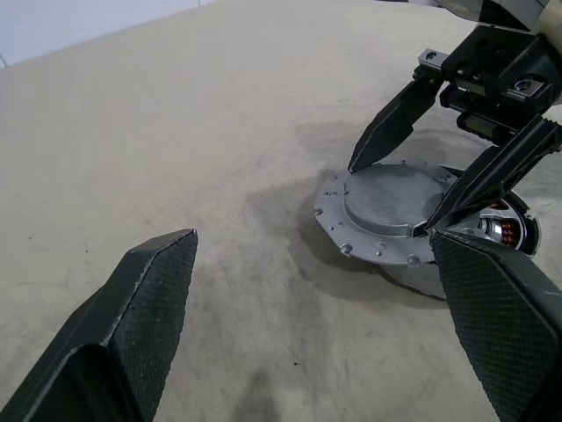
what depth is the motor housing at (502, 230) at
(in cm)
18.9 centimeters.
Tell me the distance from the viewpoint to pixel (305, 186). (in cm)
25.8 centimeters.
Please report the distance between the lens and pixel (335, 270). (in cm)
20.4 centimeters.
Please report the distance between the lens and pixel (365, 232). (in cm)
19.6 centimeters.
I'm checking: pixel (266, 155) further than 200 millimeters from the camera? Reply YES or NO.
YES.
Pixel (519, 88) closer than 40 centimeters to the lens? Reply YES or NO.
YES.
